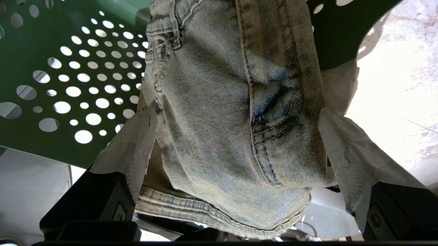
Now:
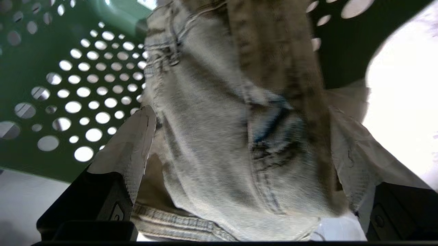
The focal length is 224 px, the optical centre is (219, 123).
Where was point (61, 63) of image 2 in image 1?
[61, 48]
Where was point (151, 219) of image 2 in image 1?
[149, 199]
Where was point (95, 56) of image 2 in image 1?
[96, 43]
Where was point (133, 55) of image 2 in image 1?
[133, 44]
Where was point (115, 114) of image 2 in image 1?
[115, 100]
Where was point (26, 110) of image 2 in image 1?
[27, 92]
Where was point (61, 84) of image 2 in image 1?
[62, 68]
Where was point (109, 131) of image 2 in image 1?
[109, 116]
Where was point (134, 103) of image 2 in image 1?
[133, 90]
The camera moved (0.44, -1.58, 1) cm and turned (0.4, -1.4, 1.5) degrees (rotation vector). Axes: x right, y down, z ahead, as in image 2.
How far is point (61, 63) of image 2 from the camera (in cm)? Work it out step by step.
Same point in image 1: (61, 48)
Lens distortion: small
Without the rotation = (61, 48) rotated by (-0.4, 1.4, -1.5) degrees = (68, 55)
Parallax in y = 55 - 63 = -8 px, too small to triangulate
Depth by eye ≈ 35.2 cm
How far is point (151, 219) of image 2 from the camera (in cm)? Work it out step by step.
Same point in image 1: (149, 199)
Lens distortion: small
Without the rotation = (149, 199) rotated by (-0.4, 1.4, -1.5) degrees = (157, 202)
Parallax in y = 202 - 219 = -17 px
Pixels from centre = 202 - 123 = 79 px
Depth = (focal length × move down - pixels from centre × move ahead) / parallax = (224 × (-1.58) - 79 × 1) / (-17) = (-353.92 - 79) / (-17) = -432.92 / (-17) = 25.5 cm
